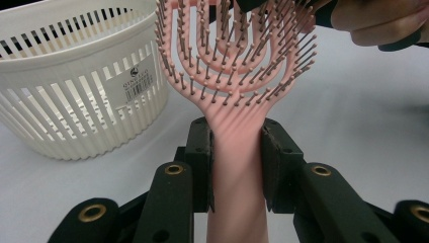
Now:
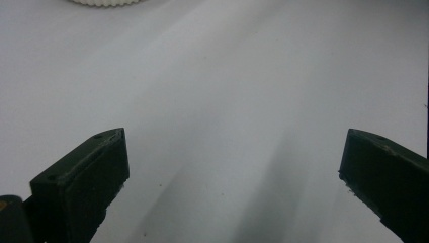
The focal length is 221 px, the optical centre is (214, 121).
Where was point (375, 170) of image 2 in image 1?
on the gripper
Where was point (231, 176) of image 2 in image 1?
out of view
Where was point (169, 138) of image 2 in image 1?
out of view
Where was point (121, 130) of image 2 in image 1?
on the gripper
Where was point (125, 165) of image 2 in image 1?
on the gripper
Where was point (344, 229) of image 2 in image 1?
out of view
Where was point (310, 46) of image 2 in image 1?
hidden
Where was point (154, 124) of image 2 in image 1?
out of view
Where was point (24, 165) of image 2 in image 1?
out of view
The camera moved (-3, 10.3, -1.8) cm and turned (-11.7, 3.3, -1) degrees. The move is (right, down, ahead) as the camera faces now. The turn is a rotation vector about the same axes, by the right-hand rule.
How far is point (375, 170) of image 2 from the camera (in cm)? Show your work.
Same point in image 1: it moves with the camera, so can't triangulate
Depth by eye ≈ 7.5 cm
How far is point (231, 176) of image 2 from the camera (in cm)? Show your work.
Same point in image 1: out of view, so can't triangulate
Depth by eye ≈ 13.2 cm
